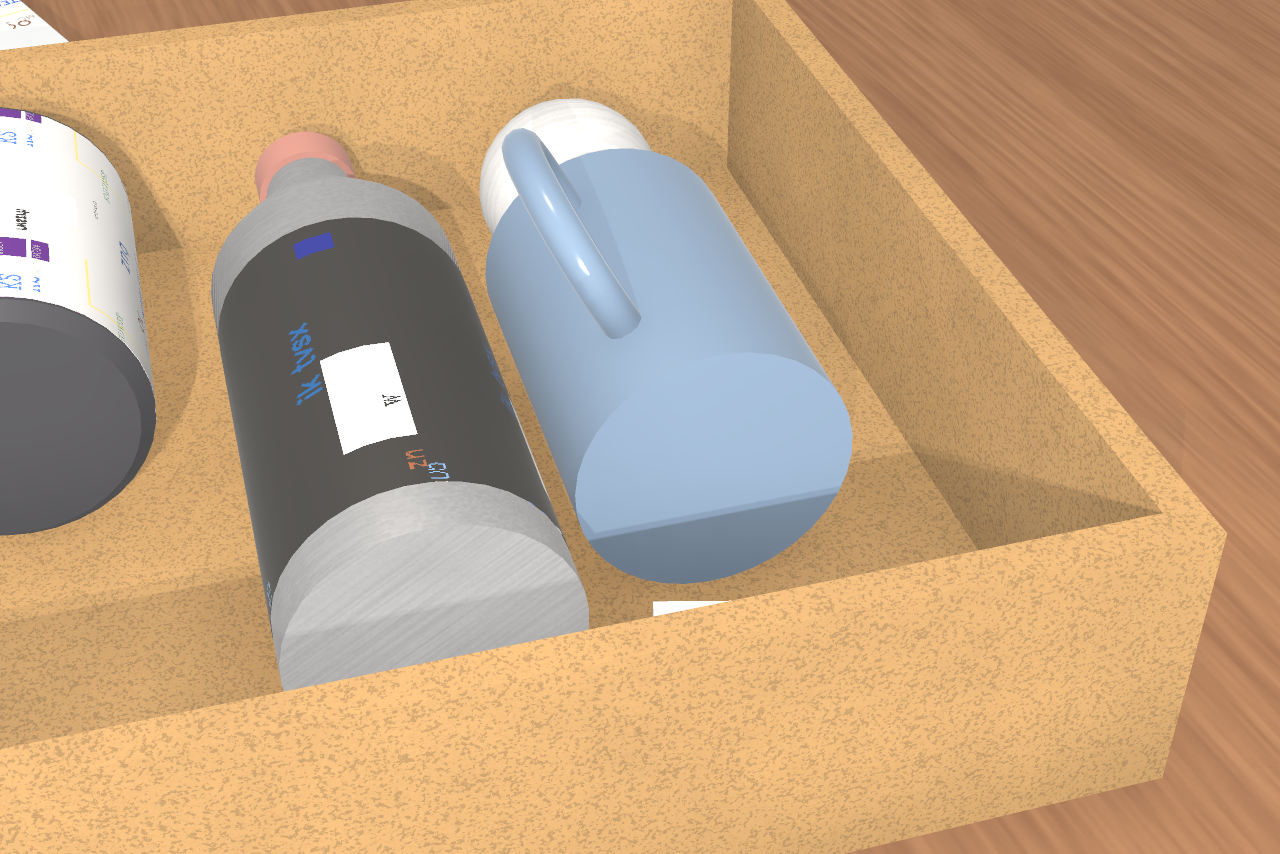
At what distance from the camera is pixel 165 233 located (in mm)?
585

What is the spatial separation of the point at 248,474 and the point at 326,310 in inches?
1.76

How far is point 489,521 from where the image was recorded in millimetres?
381

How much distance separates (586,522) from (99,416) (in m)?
0.129

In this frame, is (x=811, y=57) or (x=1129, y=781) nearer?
(x=1129, y=781)

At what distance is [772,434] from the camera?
43.9 centimetres

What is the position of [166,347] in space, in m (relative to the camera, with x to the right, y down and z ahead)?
(-0.144, -0.024, 0.546)

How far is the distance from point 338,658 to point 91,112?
0.799 ft

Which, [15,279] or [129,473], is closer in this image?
[15,279]

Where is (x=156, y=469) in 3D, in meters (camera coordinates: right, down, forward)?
(-0.134, 0.012, 0.499)

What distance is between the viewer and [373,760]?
13.31 inches

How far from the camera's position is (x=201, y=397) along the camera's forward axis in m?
0.526

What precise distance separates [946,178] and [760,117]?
0.083 meters

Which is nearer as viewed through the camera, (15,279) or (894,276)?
(15,279)

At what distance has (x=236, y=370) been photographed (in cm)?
45.4

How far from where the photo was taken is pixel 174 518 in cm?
48.3

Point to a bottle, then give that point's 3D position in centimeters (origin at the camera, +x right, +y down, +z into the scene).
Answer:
(377, 433), at (-5.8, 0.1, 40.1)

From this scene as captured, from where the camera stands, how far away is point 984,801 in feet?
1.316
